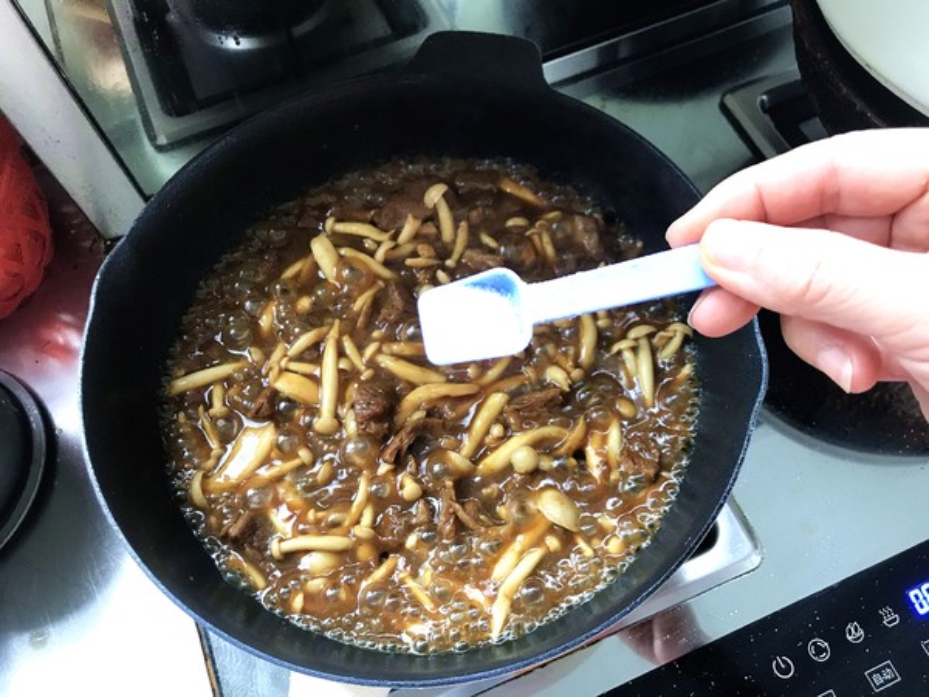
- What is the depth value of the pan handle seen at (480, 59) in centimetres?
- about 59 cm
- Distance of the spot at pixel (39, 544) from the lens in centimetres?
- about 61 cm
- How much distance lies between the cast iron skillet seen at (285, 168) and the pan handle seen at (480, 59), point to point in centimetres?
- about 10 cm
